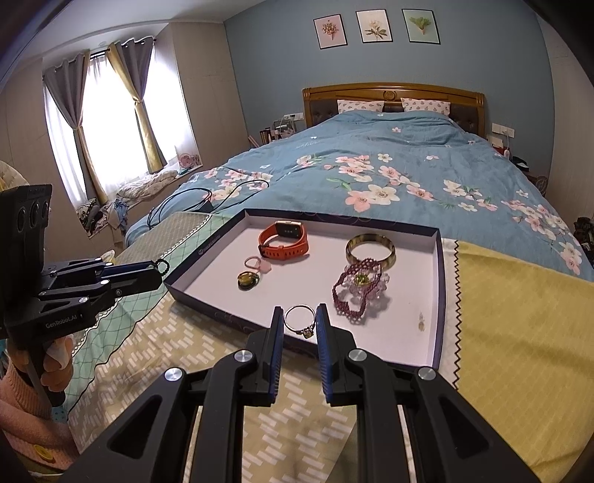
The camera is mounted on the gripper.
closest to lens, the spot at pixel x=211, y=117 or the spot at pixel x=176, y=250 ... The spot at pixel x=176, y=250.
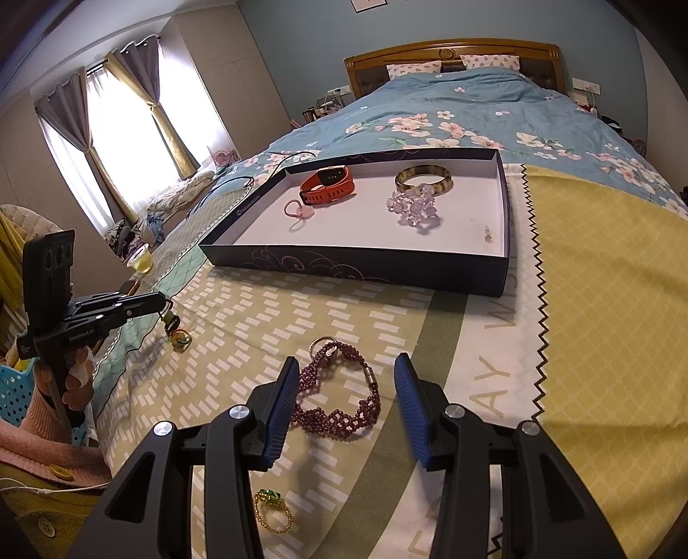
closest to lens, the spot at pixel x=218, y=167 or the spot at pixel x=514, y=265 ... The spot at pixel x=514, y=265.
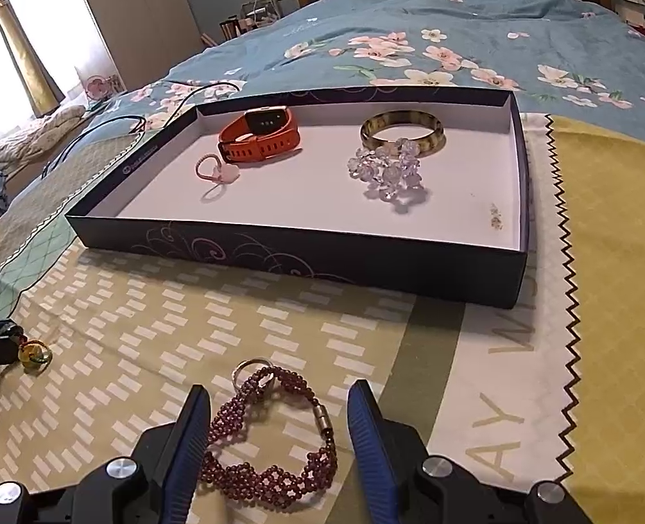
closest to lens, the spot at pixel x=563, y=452 or the spot at pixel x=348, y=159 ... The spot at pixel x=563, y=452.
